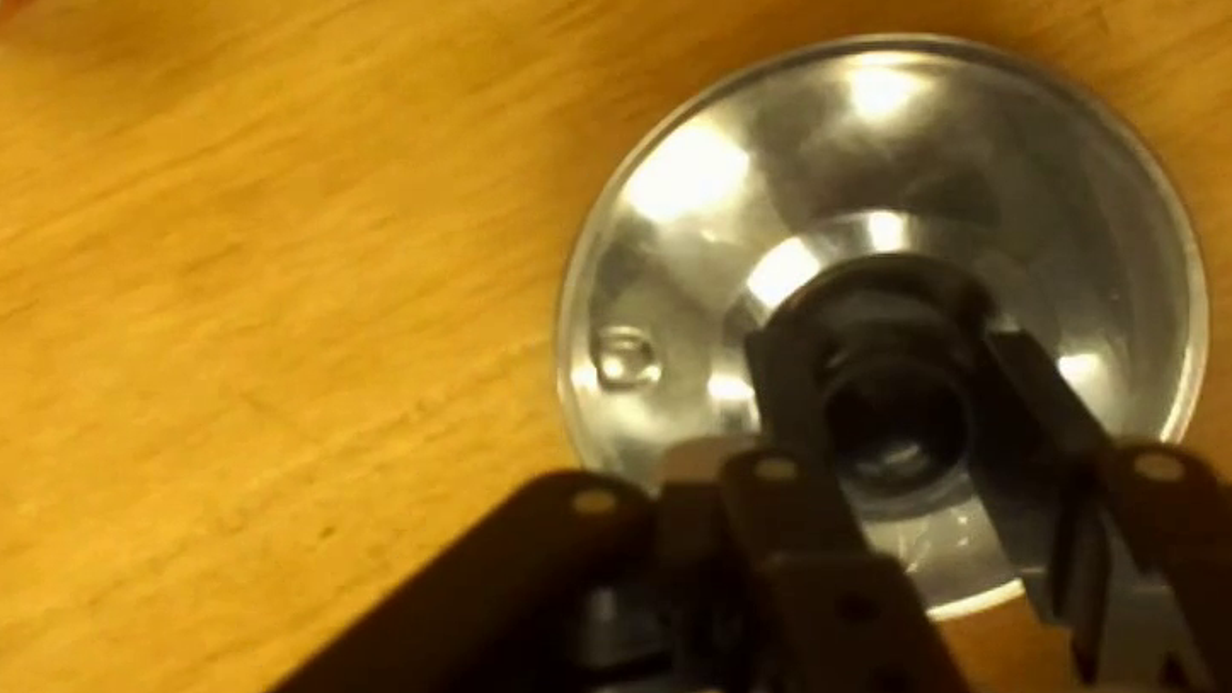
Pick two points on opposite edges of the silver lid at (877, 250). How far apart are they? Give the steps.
Actual size: about 8.8 cm
Edge pixels: (567, 277), (1188, 224)
Size in pixels = sqrt((1188 - 567)^2 + (277 - 224)^2) = 623 px
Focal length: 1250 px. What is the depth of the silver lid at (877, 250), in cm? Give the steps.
Depth = focal length * actual size / size in pixels = 1250 * 8.8 / 623 = 17.7 cm
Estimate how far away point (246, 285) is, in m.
0.198
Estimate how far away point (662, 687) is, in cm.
12.2
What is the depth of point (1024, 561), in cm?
14.9
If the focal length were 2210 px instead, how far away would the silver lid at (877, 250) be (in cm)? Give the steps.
Depth = focal length * actual size / size in pixels = 2210 * 8.8 / 623 = 31.2 cm
